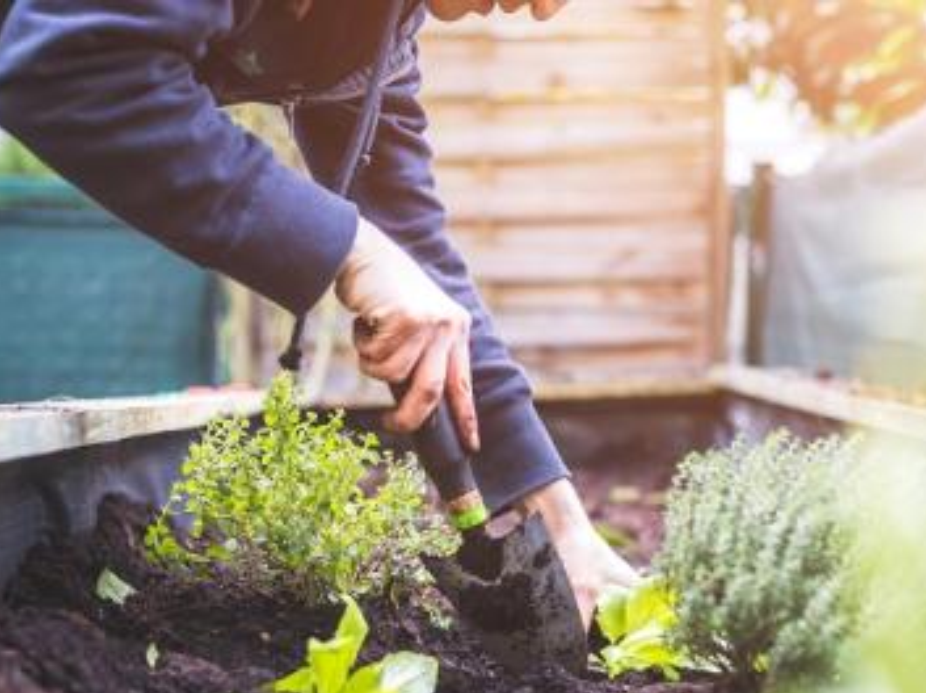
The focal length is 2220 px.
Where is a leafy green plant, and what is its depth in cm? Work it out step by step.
Pixel: (302, 507)
Edges: (179, 481), (457, 539)
Span in pixels = √((457 − 179)² + (539 − 481)²) = 284 px
Real span ≈ 21.6 cm
Depth = focal length × real span / span in pixels = 2220 × 21.6 / 284 = 168.8 cm
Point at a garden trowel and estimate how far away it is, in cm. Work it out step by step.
Pixel: (499, 568)
Edges: (423, 426), (575, 673)
Span in pixels = √((575 − 423)² + (673 − 426)²) = 290 px
Real span ≈ 22.4 cm
Depth = focal length × real span / span in pixels = 2220 × 22.4 / 290 = 171.5 cm
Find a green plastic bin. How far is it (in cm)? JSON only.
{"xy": [74, 300], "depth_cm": 362.6}
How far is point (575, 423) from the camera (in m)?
3.90
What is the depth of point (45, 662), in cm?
140.2
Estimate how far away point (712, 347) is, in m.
4.11
